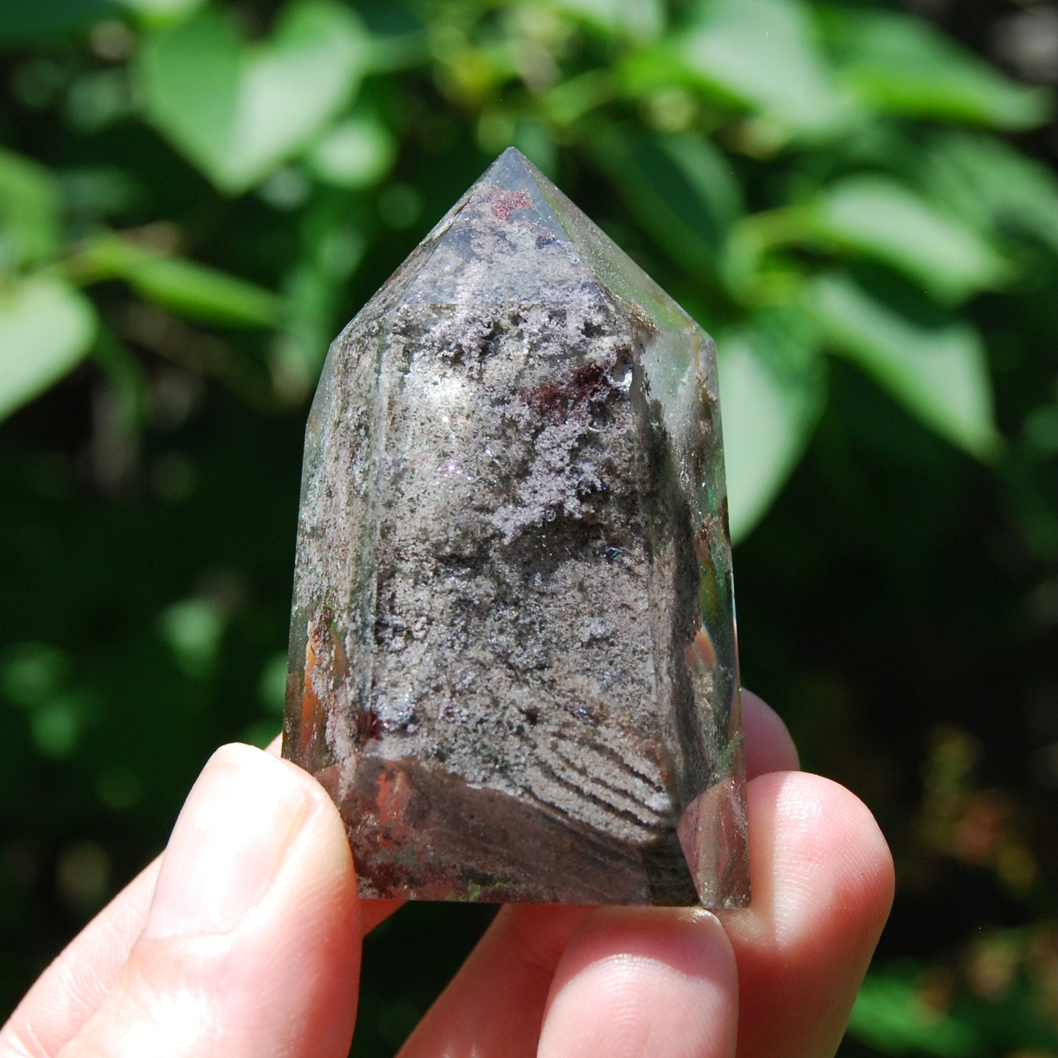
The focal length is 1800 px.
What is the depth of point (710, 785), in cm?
14.3
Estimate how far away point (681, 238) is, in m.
0.192
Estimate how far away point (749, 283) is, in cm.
19.6
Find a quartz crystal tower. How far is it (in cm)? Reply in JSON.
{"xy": [522, 572], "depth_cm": 13.8}
